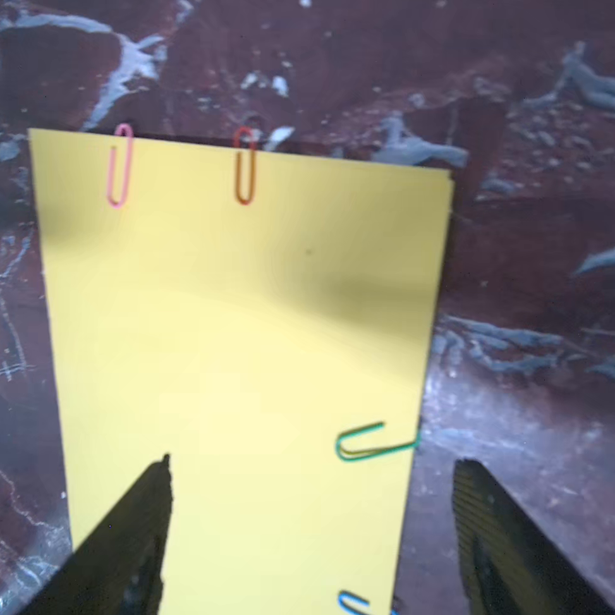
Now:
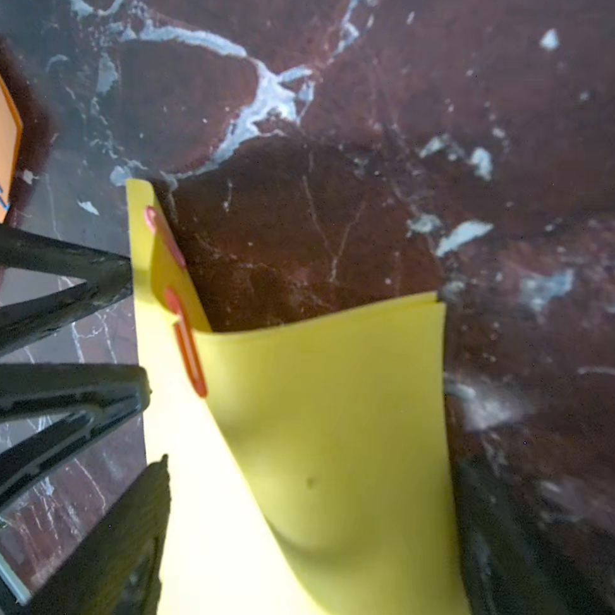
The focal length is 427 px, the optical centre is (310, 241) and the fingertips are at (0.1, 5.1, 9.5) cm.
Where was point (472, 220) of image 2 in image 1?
[281, 126]
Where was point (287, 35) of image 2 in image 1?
[141, 12]
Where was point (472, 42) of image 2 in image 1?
[263, 7]
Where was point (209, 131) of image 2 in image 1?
[85, 96]
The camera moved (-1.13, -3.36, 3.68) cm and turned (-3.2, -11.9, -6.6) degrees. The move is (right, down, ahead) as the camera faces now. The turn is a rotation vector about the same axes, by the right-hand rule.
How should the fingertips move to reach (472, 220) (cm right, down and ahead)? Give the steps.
Same point in image 1: (281, 126)
Lens distortion: small, but non-square pixels can throw off triangulation
Depth ≈ 8.6 cm
Right of the camera = (x − centre x) × depth ÷ focal length = (472 − 310) × 8.6 ÷ 427 = 3.3 cm
Down from the camera = (y − centre y) × depth ÷ focal length = (220 − 241) × 8.6 ÷ 427 = -0.4 cm
From the fingertips = (right, down, depth) − fingertips = (3.3, -0.4, 8.6) − (0.1, 5.1, 9.5) = (3.2, -5.5, -0.9) cm
Would closing now pinch that exact spot? no
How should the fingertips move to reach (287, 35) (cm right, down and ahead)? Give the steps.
Same point in image 1: (141, 12)
Lens distortion: small, but non-square pixels can throw off triangulation
Depth ≈ 10.2 cm
Right of the camera ≈ -0.5 cm
Down from the camera ≈ -4.6 cm
From the fingertips = (right, down, depth) − fingertips = (-0.5, -4.6, 10.2) − (0.1, 5.1, 9.5) = (-0.6, -9.7, 0.7) cm
Would closing now pinch that exact spot? no
